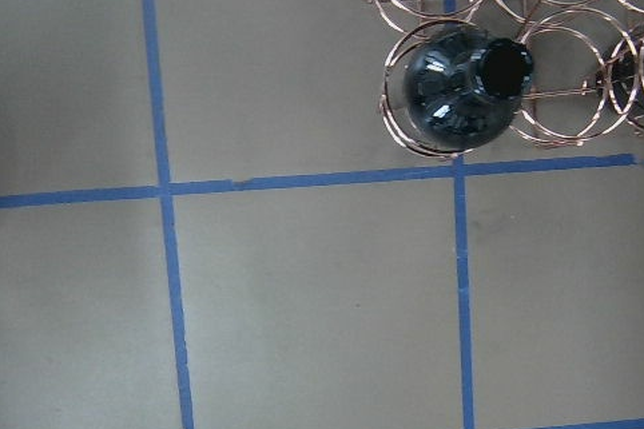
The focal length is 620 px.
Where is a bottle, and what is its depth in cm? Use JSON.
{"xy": [466, 78], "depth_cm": 28.8}
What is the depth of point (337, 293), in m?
0.528
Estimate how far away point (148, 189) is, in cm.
50.7
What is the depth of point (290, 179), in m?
0.514
